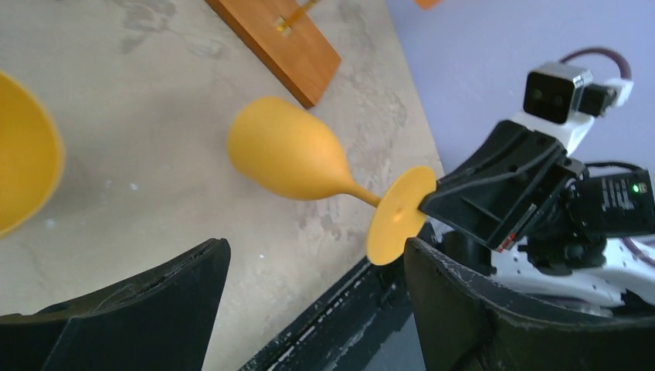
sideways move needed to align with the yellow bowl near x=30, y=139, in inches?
6 to the left
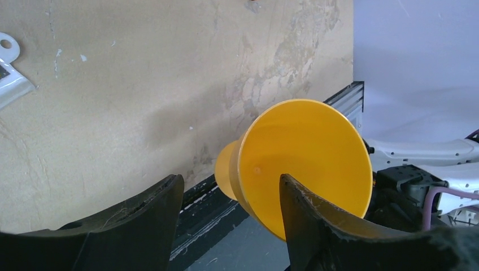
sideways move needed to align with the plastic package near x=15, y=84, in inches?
8 to the left
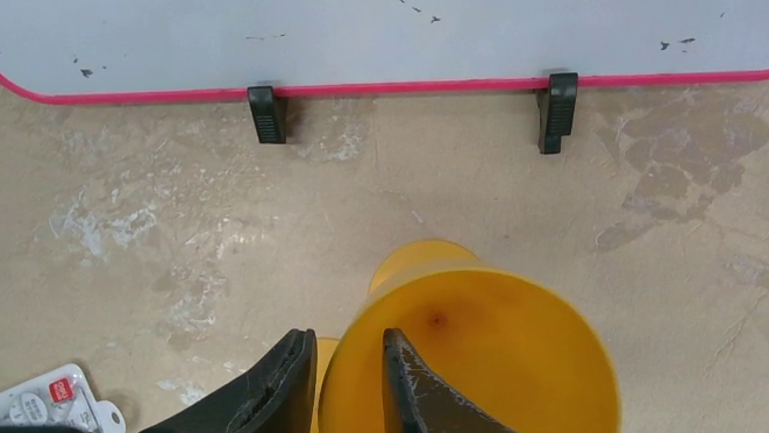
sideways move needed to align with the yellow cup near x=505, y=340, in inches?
2 to the right
